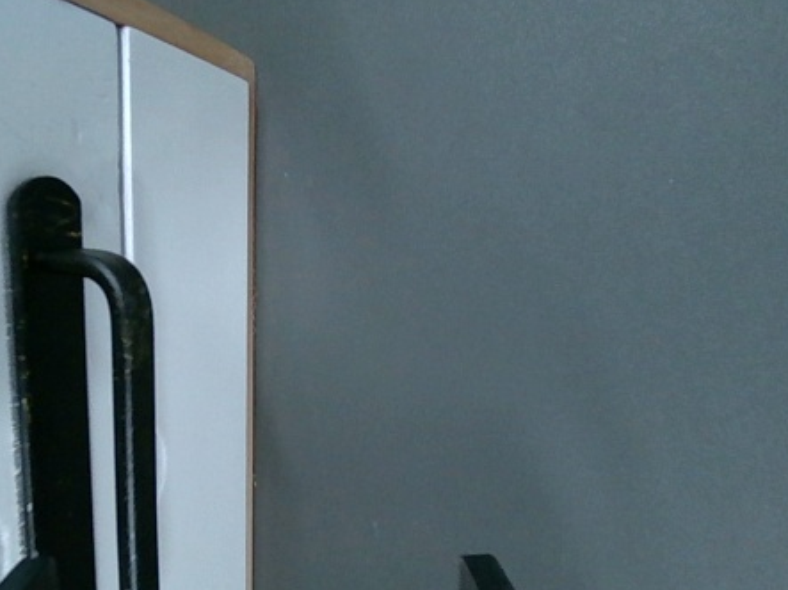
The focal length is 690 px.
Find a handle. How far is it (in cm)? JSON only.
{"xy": [52, 263], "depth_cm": 19.7}
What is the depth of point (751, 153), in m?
0.274
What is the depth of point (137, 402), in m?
0.202
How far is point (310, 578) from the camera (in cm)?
37.1
